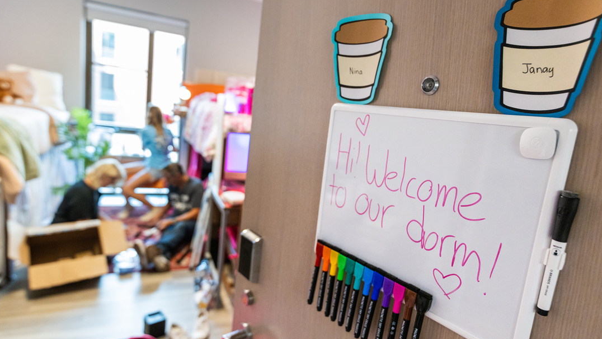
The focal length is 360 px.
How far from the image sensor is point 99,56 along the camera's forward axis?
437cm

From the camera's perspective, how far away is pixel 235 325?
0.92 meters

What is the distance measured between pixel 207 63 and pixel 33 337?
3686 mm

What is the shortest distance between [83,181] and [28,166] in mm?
388

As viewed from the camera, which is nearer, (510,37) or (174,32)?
(510,37)

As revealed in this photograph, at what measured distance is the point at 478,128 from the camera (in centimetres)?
39

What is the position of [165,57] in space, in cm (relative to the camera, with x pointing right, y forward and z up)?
(-172, 462, 142)

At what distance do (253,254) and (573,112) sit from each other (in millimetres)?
635

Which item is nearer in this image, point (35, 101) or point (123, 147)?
point (35, 101)

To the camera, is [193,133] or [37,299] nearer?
[37,299]

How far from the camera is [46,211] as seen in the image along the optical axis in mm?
3134

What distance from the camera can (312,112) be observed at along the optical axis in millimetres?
633

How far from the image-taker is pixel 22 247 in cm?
217

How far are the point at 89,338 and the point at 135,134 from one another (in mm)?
3226

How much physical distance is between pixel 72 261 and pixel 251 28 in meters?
3.79

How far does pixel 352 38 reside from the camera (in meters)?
0.54

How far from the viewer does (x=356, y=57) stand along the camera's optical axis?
0.54 meters

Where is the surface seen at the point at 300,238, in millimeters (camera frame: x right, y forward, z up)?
(0, 671, -130)

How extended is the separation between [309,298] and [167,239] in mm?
2410

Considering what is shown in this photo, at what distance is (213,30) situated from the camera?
4746mm

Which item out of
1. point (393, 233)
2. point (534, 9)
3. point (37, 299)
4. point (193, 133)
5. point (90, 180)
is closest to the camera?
point (534, 9)

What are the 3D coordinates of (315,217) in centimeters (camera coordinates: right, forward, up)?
(3, 63, -9)

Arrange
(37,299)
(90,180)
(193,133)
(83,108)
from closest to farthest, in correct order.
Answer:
(37,299)
(90,180)
(193,133)
(83,108)
